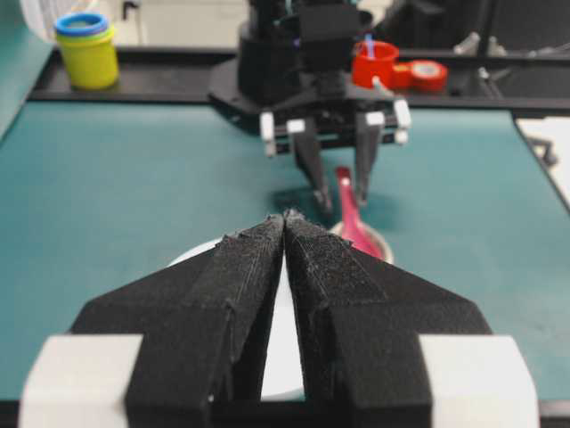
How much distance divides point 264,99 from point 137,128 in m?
0.153

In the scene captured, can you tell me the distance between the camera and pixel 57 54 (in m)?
0.773

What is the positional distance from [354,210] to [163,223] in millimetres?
174

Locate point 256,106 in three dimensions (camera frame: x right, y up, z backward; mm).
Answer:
(-21, 123, -669)

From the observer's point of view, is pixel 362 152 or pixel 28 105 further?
pixel 28 105

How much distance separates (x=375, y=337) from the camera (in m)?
0.062

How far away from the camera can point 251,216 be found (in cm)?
52.5

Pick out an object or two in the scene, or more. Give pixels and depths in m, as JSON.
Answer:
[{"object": "red cup", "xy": [374, 63], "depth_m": 0.726}, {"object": "blue lid", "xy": [64, 28], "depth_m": 0.683}, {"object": "red tape roll", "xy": [427, 77], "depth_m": 0.750}]

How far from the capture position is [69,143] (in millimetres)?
615

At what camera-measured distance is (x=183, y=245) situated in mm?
491

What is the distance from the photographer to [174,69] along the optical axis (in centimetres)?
79.5

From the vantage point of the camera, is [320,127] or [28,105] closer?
[320,127]

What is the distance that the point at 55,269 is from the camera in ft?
1.526

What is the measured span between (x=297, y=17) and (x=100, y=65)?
0.327 m

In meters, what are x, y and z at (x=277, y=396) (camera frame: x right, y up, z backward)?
(0.001, -0.114, -0.348)

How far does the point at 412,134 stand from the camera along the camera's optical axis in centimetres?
65.4

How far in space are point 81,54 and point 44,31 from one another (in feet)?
0.461

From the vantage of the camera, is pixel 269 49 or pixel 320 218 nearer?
pixel 320 218
